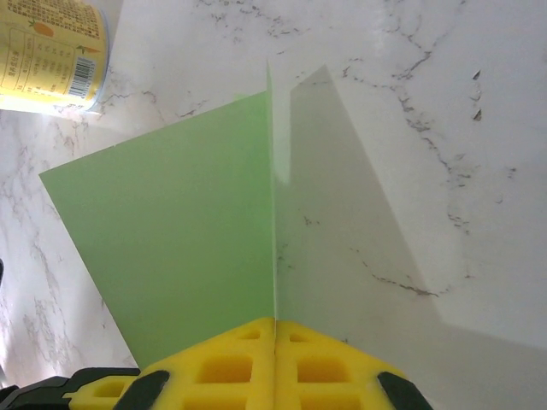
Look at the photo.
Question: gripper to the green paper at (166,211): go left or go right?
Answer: For alignment with the green paper, the direction of travel is left.

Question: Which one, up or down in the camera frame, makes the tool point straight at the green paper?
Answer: To be aimed dead at the green paper, I should move in my camera view up.

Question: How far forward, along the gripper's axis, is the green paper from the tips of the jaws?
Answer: Looking down the gripper's axis, the fingertips are behind the green paper by 4.5 cm.

